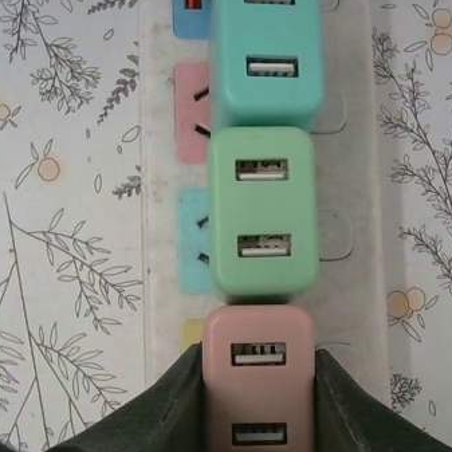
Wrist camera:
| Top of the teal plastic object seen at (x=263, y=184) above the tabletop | 7.7 centimetres |
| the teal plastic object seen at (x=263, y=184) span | 4.1 centimetres |
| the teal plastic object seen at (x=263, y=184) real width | 2.4 centimetres |
